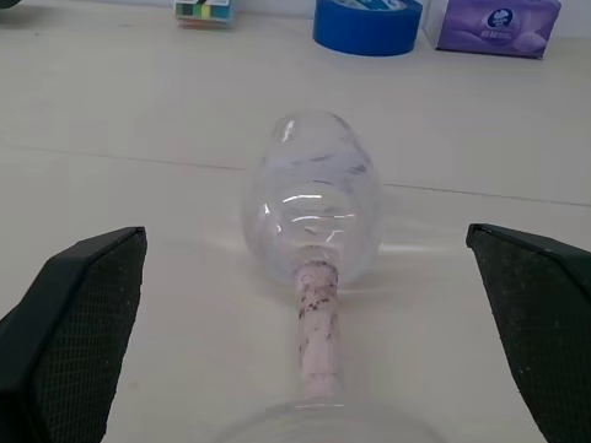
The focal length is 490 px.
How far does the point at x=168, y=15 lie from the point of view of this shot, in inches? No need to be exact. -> Roughly 22 inches
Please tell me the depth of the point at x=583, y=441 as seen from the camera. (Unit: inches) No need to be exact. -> Roughly 3 inches
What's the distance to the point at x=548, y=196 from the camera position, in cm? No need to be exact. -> Roughly 30 centimeters
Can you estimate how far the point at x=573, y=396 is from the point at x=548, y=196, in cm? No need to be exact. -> Roughly 26 centimeters
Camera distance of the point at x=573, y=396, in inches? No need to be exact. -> Roughly 3 inches
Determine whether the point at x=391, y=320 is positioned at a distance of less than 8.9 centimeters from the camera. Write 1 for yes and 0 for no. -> 0
